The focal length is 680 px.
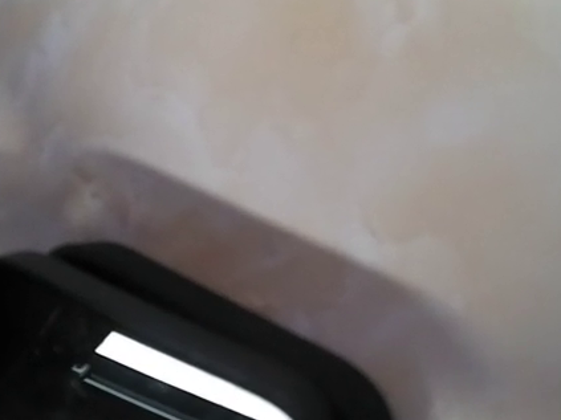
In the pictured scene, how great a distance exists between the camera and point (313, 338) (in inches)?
4.23

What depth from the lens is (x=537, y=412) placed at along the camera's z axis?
8.9cm

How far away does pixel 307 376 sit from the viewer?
0.10 meters

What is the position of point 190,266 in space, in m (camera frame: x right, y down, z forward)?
(-0.016, 0.010, 0.120)

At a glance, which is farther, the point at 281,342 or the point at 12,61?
the point at 12,61

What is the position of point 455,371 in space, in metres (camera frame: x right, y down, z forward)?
(0.025, 0.024, 0.096)

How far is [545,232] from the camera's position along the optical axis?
0.09m

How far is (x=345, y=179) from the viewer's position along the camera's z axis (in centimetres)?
10.4

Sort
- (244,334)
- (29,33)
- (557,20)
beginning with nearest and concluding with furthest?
(557,20) < (244,334) < (29,33)

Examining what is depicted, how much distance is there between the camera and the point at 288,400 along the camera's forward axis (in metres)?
0.10

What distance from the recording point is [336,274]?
4.15 inches

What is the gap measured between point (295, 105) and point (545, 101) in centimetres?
4.0

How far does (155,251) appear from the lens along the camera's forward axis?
0.408 feet

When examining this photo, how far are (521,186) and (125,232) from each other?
74mm

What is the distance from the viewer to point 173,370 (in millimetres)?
102

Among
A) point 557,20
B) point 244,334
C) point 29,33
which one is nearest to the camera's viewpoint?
point 557,20

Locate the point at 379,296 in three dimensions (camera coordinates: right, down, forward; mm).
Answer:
(15, 13, 102)

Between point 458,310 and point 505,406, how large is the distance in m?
0.01

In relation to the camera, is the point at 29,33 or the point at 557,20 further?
the point at 29,33

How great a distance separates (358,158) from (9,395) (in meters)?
0.07

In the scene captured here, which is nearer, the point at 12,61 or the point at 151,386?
the point at 151,386

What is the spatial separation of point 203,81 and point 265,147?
0.02 meters

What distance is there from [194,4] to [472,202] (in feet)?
0.20
